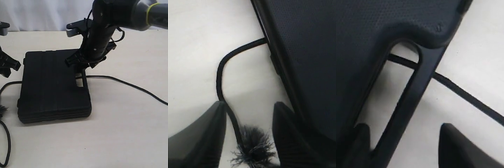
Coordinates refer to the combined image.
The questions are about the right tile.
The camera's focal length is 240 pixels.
| true distance the surface at (434, 48) to the handle bar at (402, 105) | 3.9 centimeters |
| distance camera to the surface at (500, 151) | 21.4 centimeters |
| sensor-to-handle bar at (402, 105) distance | 14.4 centimeters |
| sensor-to-surface at (455, 49) distance | 20.9 centimeters |
| depth at the surface at (434, 48) | 14.1 centimeters |
